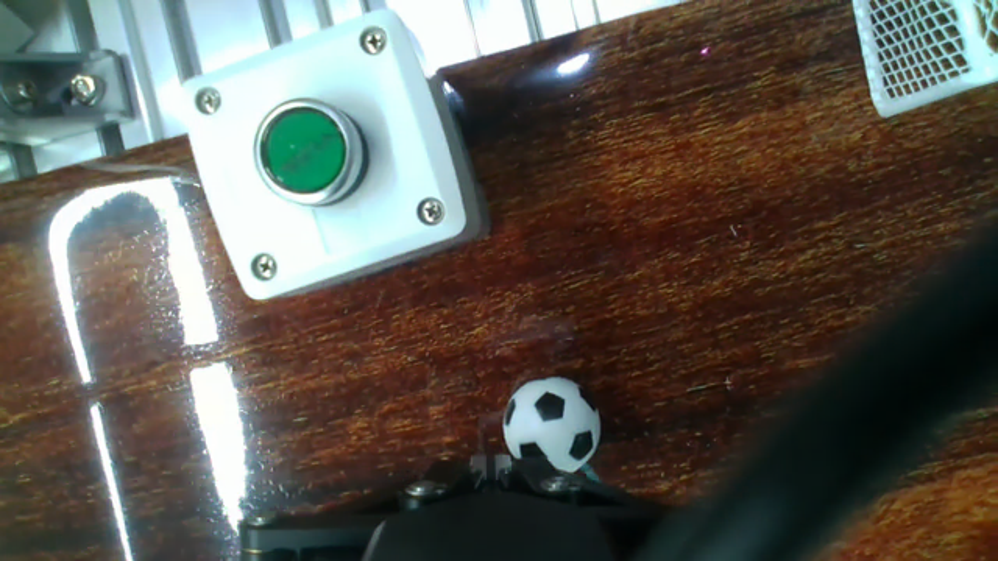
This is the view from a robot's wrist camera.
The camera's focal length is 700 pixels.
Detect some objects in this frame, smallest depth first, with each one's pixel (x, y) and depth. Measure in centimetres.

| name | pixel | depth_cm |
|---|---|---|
| white mesh plastic basket | [917, 53] | 23.0 |
| small soccer ball | [552, 419] | 24.5 |
| metal bracket | [47, 97] | 27.4 |

